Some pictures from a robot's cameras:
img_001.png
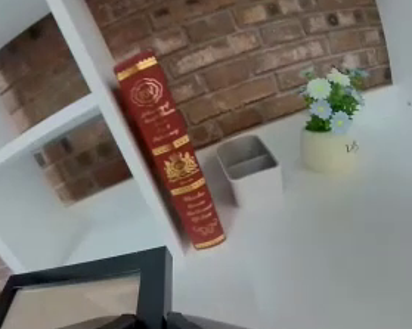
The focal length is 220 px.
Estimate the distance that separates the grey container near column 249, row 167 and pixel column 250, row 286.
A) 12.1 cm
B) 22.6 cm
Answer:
B
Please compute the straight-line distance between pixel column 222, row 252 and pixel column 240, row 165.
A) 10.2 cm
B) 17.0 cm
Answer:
B
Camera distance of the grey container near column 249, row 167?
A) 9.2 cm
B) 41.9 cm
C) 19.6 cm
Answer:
B
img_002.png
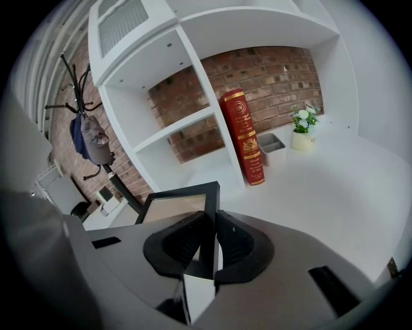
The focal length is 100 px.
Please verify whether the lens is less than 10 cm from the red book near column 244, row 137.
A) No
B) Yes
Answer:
A
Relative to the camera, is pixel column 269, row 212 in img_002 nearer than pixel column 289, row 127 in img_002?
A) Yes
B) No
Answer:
A
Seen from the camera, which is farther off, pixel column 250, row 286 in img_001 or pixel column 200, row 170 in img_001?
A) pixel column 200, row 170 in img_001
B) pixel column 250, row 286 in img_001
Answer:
A
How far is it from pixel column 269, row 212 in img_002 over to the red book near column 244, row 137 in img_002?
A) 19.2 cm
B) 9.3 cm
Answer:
A
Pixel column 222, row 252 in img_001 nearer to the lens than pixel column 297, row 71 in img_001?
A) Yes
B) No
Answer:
A
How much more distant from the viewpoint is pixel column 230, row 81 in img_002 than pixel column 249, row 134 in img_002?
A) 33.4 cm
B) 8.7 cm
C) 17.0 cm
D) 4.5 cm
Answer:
C
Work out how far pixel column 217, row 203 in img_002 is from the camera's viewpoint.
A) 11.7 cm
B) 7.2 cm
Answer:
A
